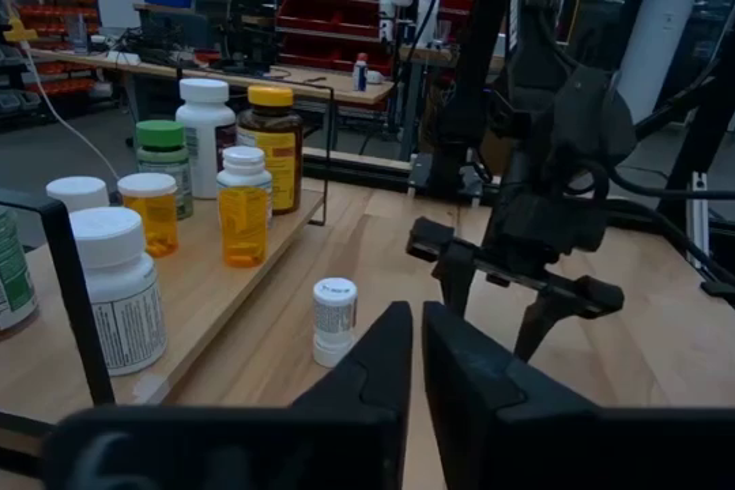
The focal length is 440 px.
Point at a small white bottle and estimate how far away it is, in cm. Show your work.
Location: (245, 174)
Endpoints: (218, 186), (271, 186)
Size in pixels = 271 - 218 = 53 px
Real size: about 5.4 cm
Depth = focal length * real size / size in pixels = 440 * 5.4 / 53 = 44.8 cm
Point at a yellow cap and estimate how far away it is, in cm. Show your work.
Location: (263, 95)
Endpoints: (247, 94), (292, 98)
Size in pixels = sqrt((292 - 247)^2 + (98 - 94)^2) = 45 px
Real size: about 4.6 cm
Depth = focal length * real size / size in pixels = 440 * 4.6 / 45 = 45.0 cm
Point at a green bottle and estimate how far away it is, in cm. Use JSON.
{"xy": [164, 154], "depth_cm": 43.4}
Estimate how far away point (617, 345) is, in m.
0.43
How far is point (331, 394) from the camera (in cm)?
6.2
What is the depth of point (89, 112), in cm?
378.2
